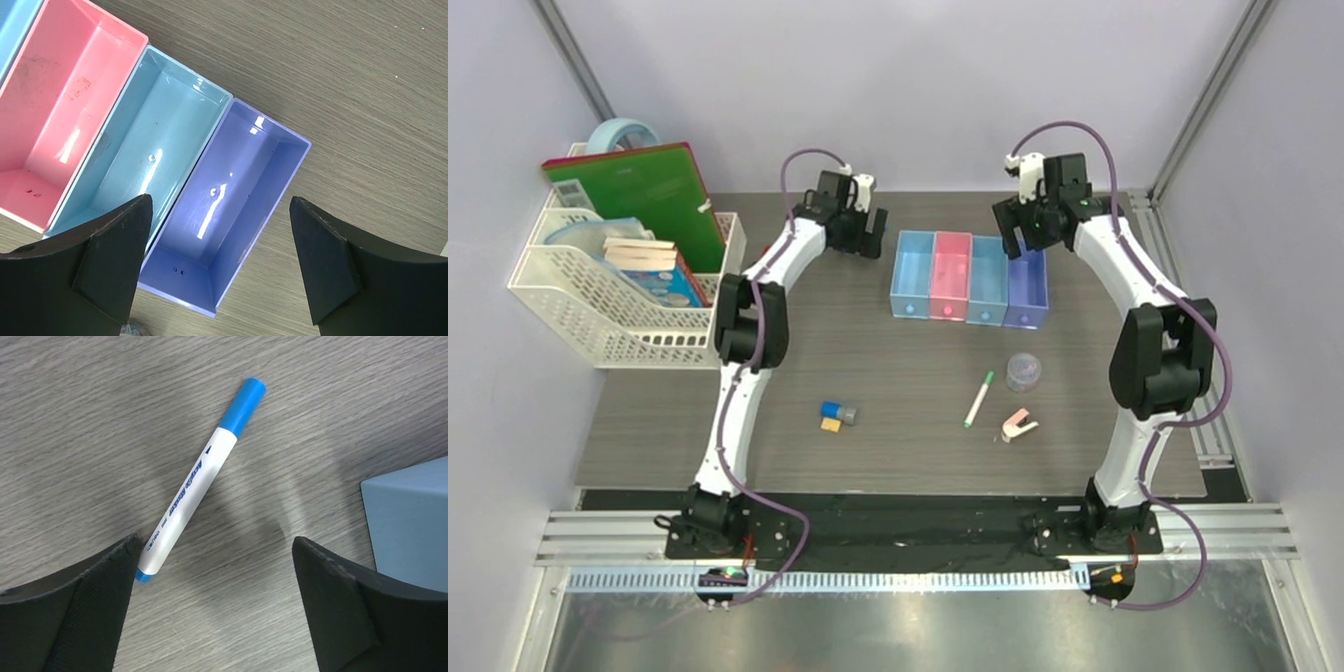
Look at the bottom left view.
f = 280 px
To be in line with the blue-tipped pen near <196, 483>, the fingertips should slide 1.1 cm left.
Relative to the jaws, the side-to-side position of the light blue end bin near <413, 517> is 8.7 cm right.
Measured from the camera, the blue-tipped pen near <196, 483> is 14.4 cm away.
